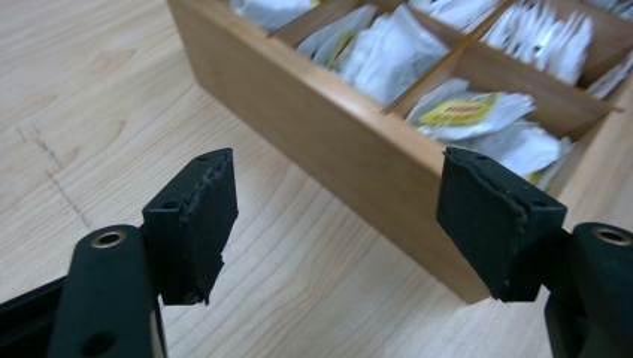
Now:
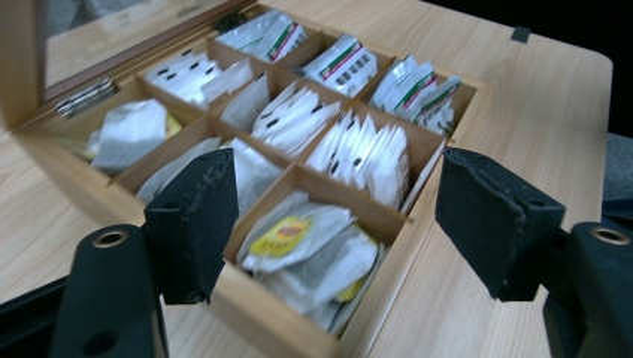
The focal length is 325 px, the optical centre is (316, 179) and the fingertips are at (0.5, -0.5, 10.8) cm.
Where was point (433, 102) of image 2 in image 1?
out of view
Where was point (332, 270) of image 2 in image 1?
[509, 156]
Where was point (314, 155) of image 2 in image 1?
[489, 34]
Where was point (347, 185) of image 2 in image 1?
[529, 66]
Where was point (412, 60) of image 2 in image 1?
out of view
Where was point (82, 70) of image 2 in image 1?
out of view
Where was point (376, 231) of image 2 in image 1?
[558, 125]
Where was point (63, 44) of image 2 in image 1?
out of view
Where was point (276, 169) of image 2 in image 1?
[442, 46]
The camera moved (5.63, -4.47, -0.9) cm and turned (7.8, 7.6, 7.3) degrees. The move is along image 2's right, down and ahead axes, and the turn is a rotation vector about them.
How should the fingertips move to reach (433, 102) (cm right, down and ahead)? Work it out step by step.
Same point in image 1: out of view, so can't triangulate
Estimated depth ≈ 22.3 cm
Right of the camera = (x − centre x) × depth / focal length = (433 − 316) × 22.3 / 325 = 8.0 cm
Down from the camera = (y − centre y) × depth / focal length = (102 − 179) × 22.3 / 325 = -5.3 cm
Offset = (right, down, depth) − fingertips = (8.0, -5.3, 22.3) − (0.5, -0.5, 10.8) = (7.5, -4.8, 11.5) cm
Would closing now pinch that exact spot? no
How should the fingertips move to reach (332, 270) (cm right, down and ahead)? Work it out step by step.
Same point in image 1: (509, 156)
Lens distortion: small
With the camera's turn undone = (509, 156) rotated by (-7.8, -7.6, -7.3) degrees = (453, 180)
Parallax in x = 453 − 332 = 121 px
Pixels from centre = 453 − 316 = 137 px
Depth = (focal length × move right − pixels from centre × move ahead) / parallax = (325 × 5.63 − 137 × (-0.9)) / 121 = (1829.75 − (-123.3)) / 121 = 1953.05 / 121 = 16.1 cm
Right of the camera = (x − centre x) × depth / focal length = (332 − 316) × 16.1 / 325 = 0.8 cm
Down from the camera = (y − centre y) × depth / focal length = (270 − 179) × 16.1 / 325 = 4.5 cm
Offset = (right, down, depth) − fingertips = (0.8, 4.5, 16.1) − (0.5, -0.5, 10.8) = (0.3, 5.0, 5.3) cm
Would closing now pinch that exact spot? no
